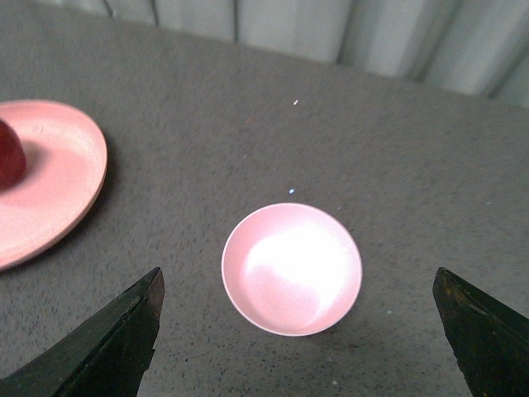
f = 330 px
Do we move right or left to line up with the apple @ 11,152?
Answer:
left
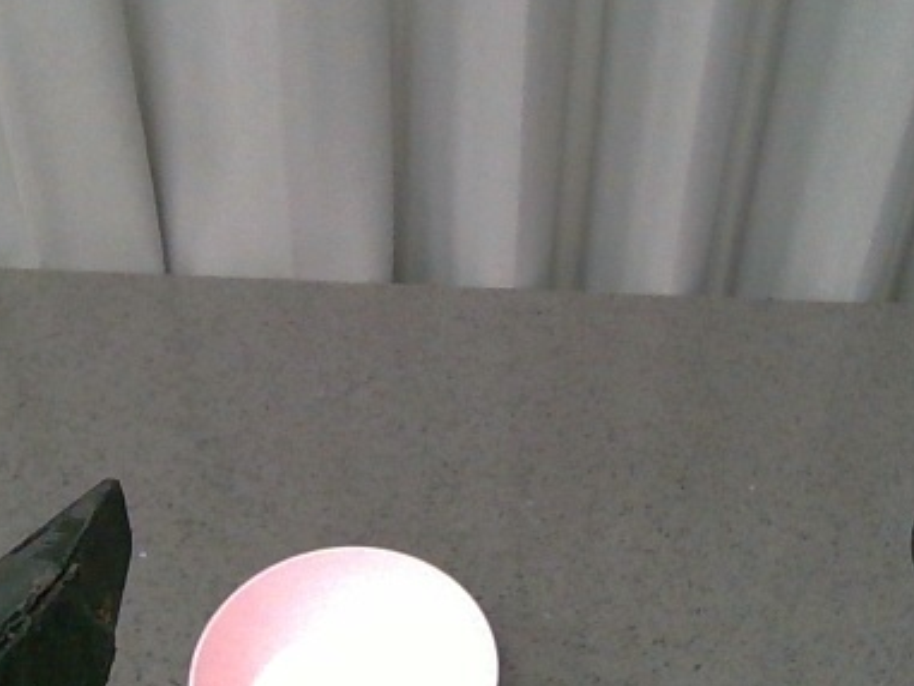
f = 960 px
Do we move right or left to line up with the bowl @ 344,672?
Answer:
left
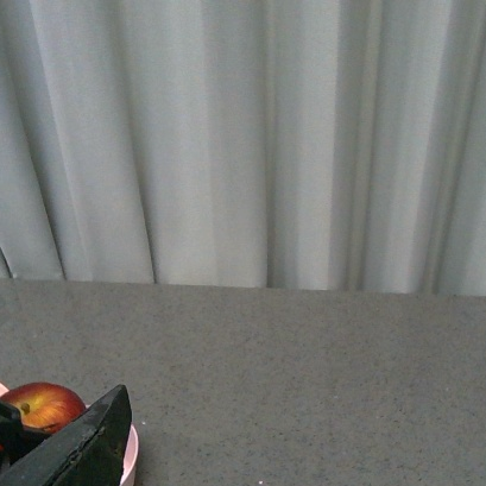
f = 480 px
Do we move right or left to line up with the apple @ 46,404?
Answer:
left
